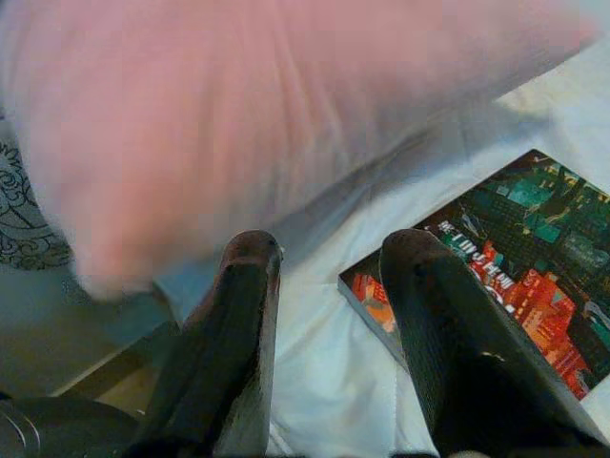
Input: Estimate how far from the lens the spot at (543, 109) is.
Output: 14.7 inches
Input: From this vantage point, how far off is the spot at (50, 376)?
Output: 34.1 inches
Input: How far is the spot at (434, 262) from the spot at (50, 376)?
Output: 40.9 inches
